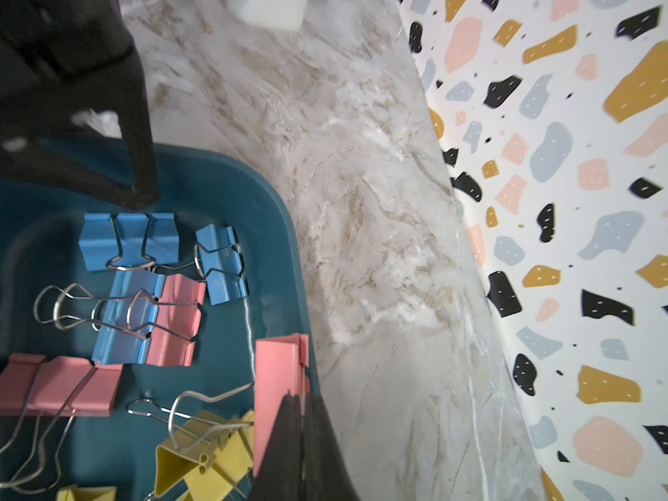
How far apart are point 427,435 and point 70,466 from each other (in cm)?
27.8

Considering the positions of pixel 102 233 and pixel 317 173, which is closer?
pixel 102 233

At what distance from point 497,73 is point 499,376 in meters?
0.363

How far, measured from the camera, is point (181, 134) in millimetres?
212

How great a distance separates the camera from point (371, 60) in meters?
0.386

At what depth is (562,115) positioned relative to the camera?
352mm

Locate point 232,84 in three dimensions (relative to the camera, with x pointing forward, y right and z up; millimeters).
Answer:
(251, -95, 144)

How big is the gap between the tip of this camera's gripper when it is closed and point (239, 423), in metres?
0.110

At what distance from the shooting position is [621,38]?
0.310 meters

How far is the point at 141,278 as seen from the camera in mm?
163

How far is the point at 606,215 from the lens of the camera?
1.097 feet

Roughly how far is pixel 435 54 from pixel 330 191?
12.85 inches

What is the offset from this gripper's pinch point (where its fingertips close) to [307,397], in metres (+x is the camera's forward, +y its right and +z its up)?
(-0.005, 0.001, 0.006)

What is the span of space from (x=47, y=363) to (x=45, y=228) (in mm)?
71

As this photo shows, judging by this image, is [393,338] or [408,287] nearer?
[393,338]

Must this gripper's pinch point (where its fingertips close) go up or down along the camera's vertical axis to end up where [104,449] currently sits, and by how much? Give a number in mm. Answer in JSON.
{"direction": "down", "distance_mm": 53}

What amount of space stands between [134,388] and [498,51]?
1.698 ft

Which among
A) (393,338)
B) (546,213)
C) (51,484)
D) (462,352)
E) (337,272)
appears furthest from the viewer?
(546,213)

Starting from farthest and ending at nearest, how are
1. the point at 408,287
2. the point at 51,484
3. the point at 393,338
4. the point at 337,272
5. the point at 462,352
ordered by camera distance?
the point at 462,352 → the point at 408,287 → the point at 393,338 → the point at 337,272 → the point at 51,484

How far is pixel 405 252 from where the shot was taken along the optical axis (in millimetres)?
329

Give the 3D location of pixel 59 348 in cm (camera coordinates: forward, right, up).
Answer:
(14.0, -15.4, -5.1)

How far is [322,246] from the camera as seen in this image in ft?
0.869

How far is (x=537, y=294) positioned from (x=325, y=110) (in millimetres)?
340

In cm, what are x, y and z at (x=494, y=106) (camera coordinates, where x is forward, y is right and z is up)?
(40.3, 21.2, 18.1)

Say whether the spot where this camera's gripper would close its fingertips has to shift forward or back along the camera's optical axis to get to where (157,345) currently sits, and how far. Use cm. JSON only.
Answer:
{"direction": "forward", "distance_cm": 6.3}

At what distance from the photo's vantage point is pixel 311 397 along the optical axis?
0.089m

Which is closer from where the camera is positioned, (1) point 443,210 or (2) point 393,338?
(2) point 393,338
